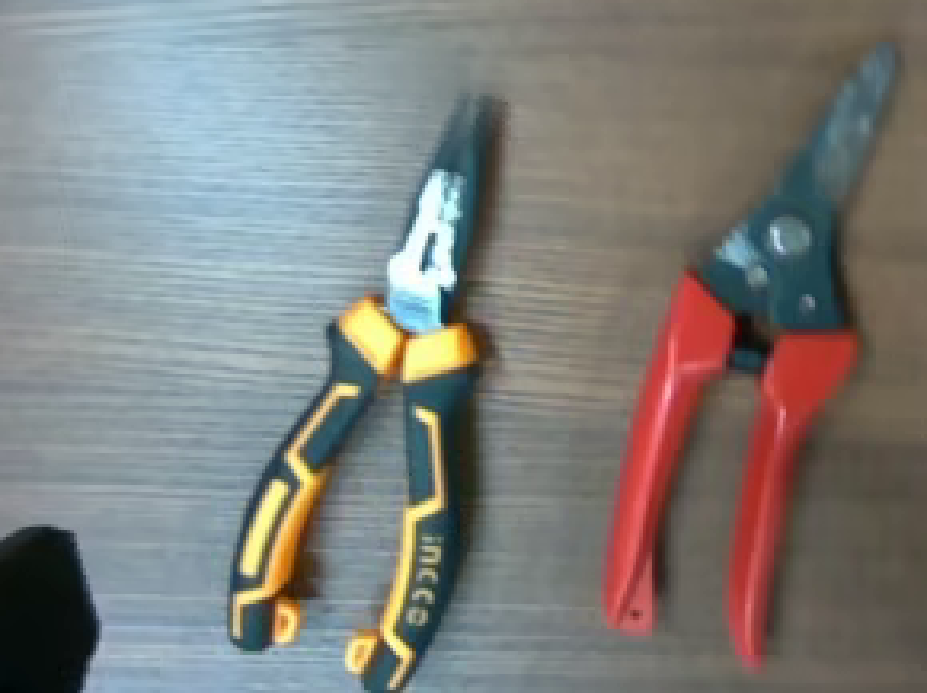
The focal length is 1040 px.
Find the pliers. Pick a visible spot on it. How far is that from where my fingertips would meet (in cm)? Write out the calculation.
Where the fingertips would meet: at (561, 577), depth ≈ 9.5 cm
Pliers: at (755, 308), depth ≈ 27.8 cm
Ahead = object depth - fingertip depth = 27.8 - 9.5 = 18.3 cm
Right of the fingertips ≈ 5.0 cm
Down from the fingertips ≈ -0.8 cm
Total distance = √(ahead² + right² + down²) = √(18.3² + 5.0² + (-0.8)²) = 19.0 cm
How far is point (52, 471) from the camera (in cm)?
30.6
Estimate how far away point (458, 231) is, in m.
0.284
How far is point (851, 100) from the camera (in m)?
0.278
